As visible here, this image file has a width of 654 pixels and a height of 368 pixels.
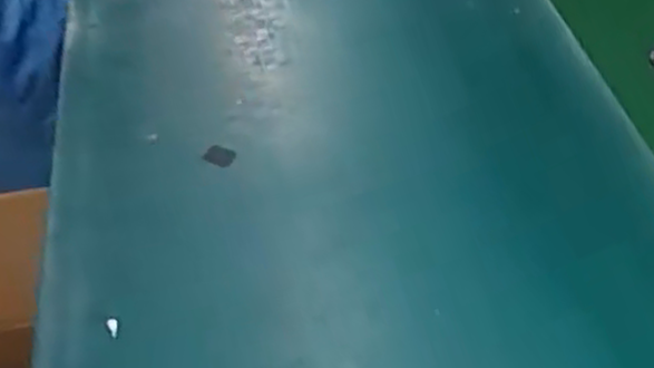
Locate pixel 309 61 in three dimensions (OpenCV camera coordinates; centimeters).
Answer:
(-1.2, -8.7, 61.4)

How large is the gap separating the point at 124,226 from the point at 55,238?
0.04 meters

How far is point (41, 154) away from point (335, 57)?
65.3cm

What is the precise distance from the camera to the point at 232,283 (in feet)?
1.56

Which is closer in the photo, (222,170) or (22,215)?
(222,170)

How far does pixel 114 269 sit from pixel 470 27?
294 millimetres

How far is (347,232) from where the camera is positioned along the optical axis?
1.611 feet

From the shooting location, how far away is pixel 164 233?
1.658 feet

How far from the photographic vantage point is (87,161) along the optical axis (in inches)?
22.30

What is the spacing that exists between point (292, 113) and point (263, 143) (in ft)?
0.11

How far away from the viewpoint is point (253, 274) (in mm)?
478

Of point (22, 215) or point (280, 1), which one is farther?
point (22, 215)

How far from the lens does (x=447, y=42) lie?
592mm

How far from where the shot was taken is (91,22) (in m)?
0.66

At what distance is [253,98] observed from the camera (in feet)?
1.94

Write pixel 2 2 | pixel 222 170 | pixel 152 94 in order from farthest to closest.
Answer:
pixel 2 2 → pixel 152 94 → pixel 222 170

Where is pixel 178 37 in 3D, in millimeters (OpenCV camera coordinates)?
(-110, -110, 657)

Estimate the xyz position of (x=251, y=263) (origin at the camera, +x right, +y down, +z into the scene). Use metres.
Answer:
(-0.041, 0.044, 0.483)

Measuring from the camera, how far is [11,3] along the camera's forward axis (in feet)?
3.34

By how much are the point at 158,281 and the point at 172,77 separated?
19.3cm

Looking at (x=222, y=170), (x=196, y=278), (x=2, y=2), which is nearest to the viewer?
(x=196, y=278)

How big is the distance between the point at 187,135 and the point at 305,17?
0.15 meters

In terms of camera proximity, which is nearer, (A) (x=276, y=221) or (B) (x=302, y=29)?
(A) (x=276, y=221)
